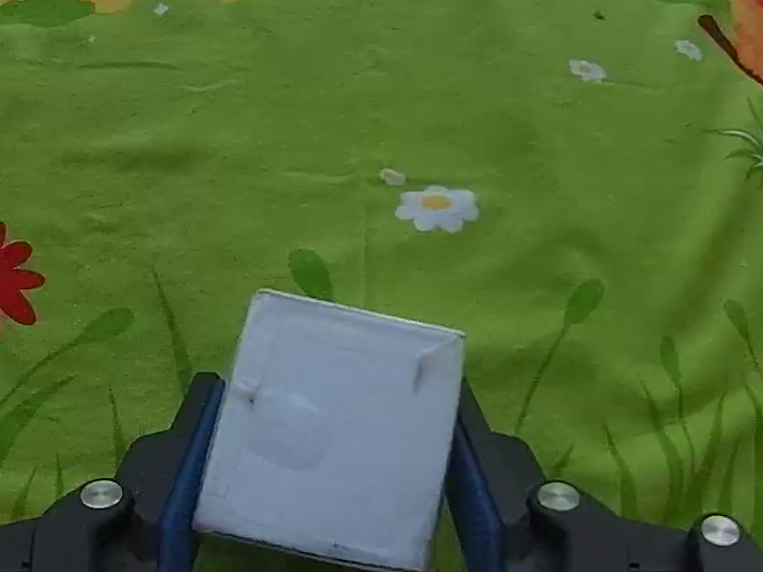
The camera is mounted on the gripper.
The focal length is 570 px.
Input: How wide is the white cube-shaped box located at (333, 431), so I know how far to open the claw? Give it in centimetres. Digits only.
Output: 4.0
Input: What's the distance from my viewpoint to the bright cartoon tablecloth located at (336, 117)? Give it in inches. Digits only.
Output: 6.2
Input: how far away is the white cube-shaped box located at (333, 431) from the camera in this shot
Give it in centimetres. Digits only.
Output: 9.2
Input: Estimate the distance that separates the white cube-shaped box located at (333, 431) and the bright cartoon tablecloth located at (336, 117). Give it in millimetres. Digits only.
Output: 93
